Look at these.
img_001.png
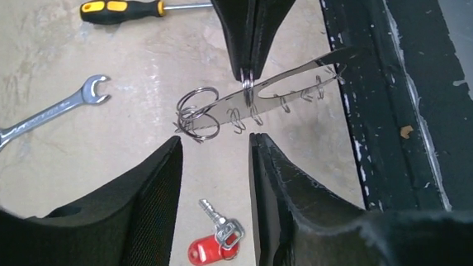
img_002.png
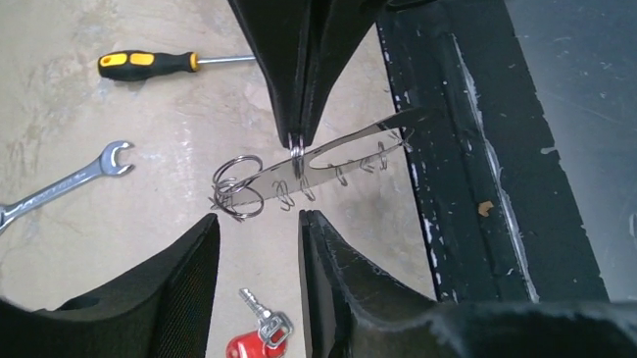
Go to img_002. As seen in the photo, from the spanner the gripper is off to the right.
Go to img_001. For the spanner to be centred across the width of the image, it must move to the right.
